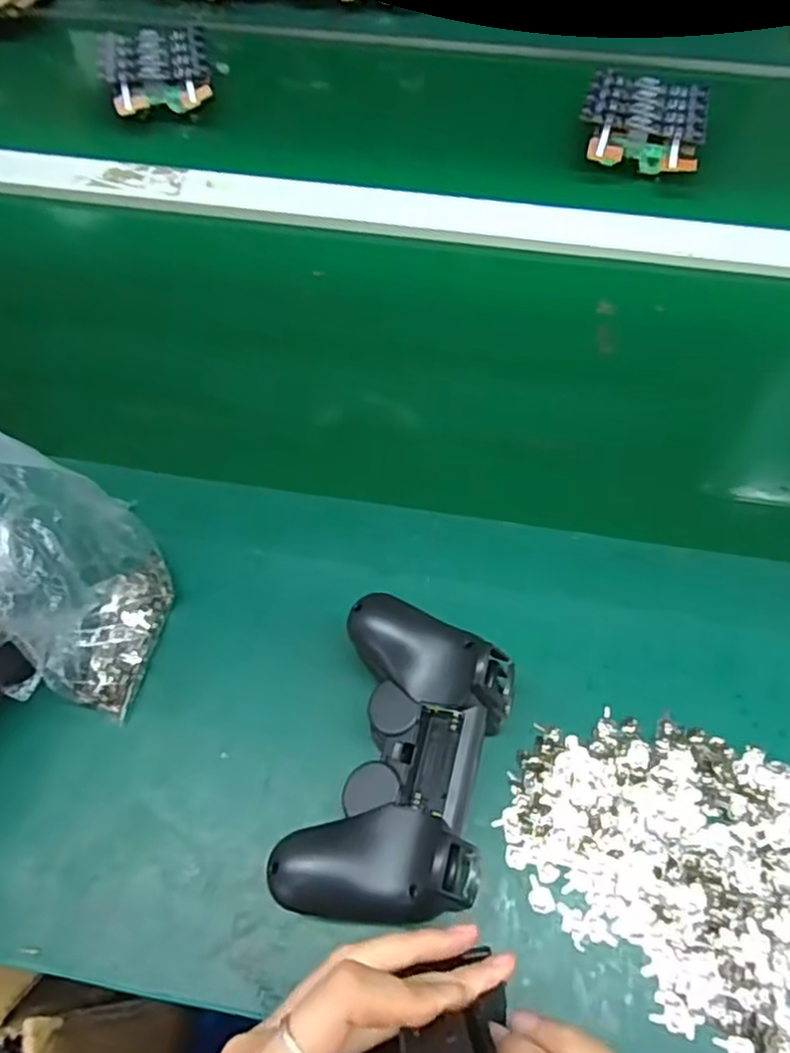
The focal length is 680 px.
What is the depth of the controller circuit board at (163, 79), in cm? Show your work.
Edges: (99, 70), (213, 70)
Physical span ≈ 12.5 cm
Span in the image = 213 - 99 = 114 px
Depth = focal length · physical span / span in the image = 680 · 12.5 / 114 = 74.6 cm
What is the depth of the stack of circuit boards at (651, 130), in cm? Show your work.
Edges: (579, 118), (708, 118)
Physical span ≈ 13.1 cm
Span in the image = 708 - 579 = 129 px
Depth = focal length · physical span / span in the image = 680 · 13.1 / 129 = 69.1 cm
